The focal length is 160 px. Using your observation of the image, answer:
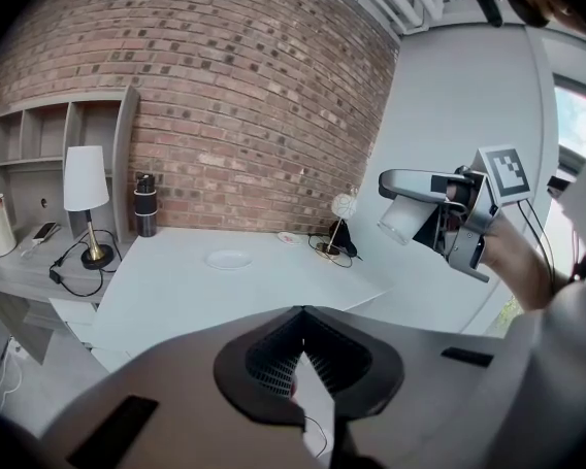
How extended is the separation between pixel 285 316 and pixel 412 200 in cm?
19.6

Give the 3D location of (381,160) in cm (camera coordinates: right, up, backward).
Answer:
(63.2, 53.9, -96.2)

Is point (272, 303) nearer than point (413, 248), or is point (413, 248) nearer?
point (272, 303)

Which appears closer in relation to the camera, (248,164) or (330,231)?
(248,164)

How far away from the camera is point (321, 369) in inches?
3.32

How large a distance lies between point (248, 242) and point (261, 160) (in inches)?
16.48

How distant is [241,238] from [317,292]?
460 millimetres

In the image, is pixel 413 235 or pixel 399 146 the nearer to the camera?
pixel 413 235

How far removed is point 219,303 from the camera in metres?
0.399

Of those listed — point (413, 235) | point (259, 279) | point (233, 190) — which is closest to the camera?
point (413, 235)

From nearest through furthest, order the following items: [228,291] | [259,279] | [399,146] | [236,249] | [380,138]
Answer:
[228,291]
[259,279]
[236,249]
[399,146]
[380,138]

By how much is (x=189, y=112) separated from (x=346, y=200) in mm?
801

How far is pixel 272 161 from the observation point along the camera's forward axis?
75.7cm

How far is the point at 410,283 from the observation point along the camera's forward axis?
0.795 m

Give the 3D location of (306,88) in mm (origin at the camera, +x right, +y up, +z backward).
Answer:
(63, 765, -629)

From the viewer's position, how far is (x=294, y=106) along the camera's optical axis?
65.9 cm

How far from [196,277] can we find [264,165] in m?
0.596

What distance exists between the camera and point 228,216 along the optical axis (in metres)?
0.786

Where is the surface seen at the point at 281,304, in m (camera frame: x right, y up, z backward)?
(-0.038, -0.219, -0.463)

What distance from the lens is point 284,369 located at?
82 mm

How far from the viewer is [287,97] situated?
622mm

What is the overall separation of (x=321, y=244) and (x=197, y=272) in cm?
67.4

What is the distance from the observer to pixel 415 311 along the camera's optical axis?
0.748 meters
